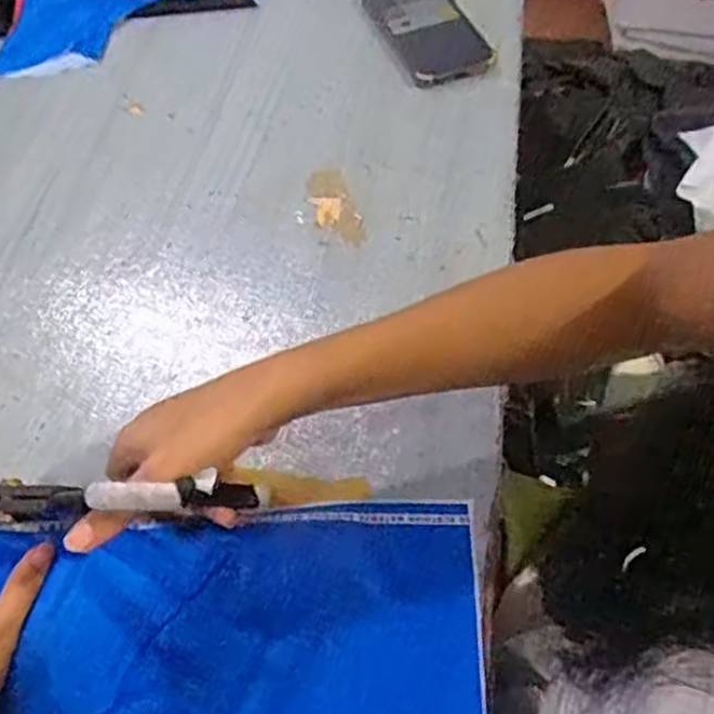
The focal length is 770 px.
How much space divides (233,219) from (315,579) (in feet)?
0.973

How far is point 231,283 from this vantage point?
1.883 feet

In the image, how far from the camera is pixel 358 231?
603 mm

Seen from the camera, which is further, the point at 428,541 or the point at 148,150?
the point at 148,150

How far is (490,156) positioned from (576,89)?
63.7 cm

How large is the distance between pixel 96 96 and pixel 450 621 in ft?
1.900

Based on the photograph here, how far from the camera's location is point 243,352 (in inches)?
21.34

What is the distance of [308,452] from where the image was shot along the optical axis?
485 mm

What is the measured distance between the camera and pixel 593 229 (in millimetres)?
1111

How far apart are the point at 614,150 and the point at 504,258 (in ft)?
2.037

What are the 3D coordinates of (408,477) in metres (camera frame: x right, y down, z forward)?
(0.031, 0.073, 0.480)

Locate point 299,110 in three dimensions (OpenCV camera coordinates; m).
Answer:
(-0.052, -0.224, 0.685)

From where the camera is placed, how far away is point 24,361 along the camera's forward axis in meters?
0.538

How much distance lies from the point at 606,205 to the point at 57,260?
2.541ft

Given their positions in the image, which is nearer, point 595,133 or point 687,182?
point 687,182

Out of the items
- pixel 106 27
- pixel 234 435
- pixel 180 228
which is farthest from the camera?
pixel 106 27

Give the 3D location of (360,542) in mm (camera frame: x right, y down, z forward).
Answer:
(1, 107, 456)

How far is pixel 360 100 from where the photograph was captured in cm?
69.2

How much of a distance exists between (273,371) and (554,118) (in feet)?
3.091

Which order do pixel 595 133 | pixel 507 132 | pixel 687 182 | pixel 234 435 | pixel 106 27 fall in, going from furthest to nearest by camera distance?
pixel 595 133 > pixel 687 182 > pixel 106 27 > pixel 507 132 > pixel 234 435

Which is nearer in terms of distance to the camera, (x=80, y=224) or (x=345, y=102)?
(x=80, y=224)

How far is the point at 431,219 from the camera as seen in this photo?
61.6 cm

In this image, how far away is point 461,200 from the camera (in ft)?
2.062
